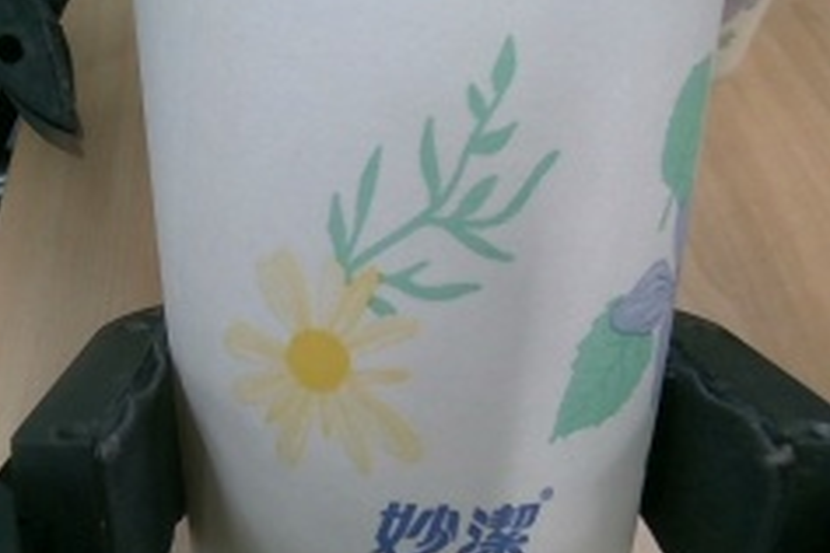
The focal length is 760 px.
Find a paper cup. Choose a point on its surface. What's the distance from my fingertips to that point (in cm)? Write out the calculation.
Where the fingertips would meet: at (400, 376), depth ≈ 11.2 cm
Paper cup: at (429, 57), depth ≈ 5.9 cm
Ahead = object depth - fingertip depth = 5.9 - 11.2 = -5.3 cm
Right of the fingertips ≈ -0.2 cm
Down from the fingertips ≈ -2.9 cm
Total distance = sqrt(ahead^2 + right^2 + down^2) = sqrt((-5.3)^2 + (-0.2)^2 + (-2.9)^2) = 6.0 cm
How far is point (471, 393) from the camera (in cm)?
7.0
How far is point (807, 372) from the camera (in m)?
0.23
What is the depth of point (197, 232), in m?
0.07
